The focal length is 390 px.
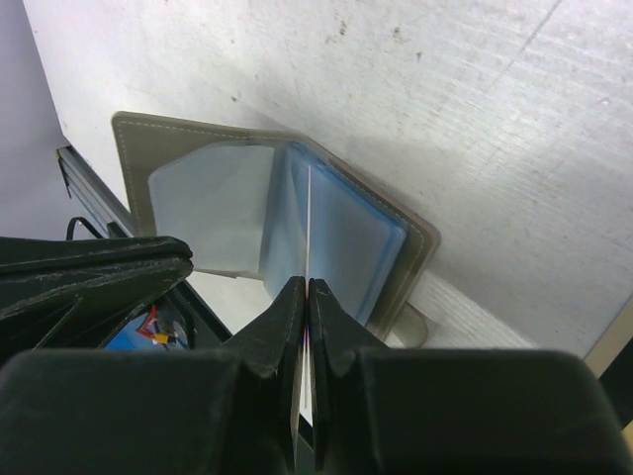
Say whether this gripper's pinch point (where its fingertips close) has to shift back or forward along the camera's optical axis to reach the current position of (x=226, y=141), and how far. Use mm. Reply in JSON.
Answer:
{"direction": "forward", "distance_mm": 25}

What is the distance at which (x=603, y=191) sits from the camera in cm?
10.1

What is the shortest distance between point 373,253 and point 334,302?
0.054m

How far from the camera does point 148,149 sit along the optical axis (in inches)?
6.77

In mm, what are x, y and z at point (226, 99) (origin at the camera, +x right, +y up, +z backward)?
(-48, 75, -213)

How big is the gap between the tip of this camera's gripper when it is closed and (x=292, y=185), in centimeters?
5.5

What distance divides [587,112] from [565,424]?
3.77 inches

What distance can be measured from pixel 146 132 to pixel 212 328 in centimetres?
25.4

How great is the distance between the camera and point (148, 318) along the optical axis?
1.550 ft

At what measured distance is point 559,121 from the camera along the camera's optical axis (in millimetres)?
103

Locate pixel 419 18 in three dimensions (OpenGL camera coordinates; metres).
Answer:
(0.033, 0.067, -0.119)

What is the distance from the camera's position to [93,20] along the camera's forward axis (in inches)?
12.11

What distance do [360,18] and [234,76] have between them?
0.087 meters

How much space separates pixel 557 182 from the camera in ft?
0.356

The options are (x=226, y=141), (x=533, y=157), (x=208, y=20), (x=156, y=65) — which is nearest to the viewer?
(x=533, y=157)

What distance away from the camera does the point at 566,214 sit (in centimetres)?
11.0

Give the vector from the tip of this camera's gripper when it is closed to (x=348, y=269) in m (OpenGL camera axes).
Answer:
(0.019, 0.003, -0.029)

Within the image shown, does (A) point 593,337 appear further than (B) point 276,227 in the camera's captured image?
No

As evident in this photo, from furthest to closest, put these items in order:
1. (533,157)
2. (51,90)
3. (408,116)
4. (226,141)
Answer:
(51,90) → (226,141) → (408,116) → (533,157)

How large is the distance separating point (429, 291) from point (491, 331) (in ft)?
0.089

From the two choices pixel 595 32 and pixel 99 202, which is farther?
pixel 99 202

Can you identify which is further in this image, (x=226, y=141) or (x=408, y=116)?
(x=226, y=141)

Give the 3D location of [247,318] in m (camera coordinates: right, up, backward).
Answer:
(-0.052, -0.065, -0.307)

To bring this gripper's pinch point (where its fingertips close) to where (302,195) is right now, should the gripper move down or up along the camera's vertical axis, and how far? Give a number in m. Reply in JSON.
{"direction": "up", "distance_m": 0.038}

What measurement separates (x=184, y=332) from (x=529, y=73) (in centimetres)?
40.9

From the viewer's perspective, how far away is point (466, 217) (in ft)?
0.439

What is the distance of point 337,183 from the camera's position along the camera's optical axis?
0.164 m
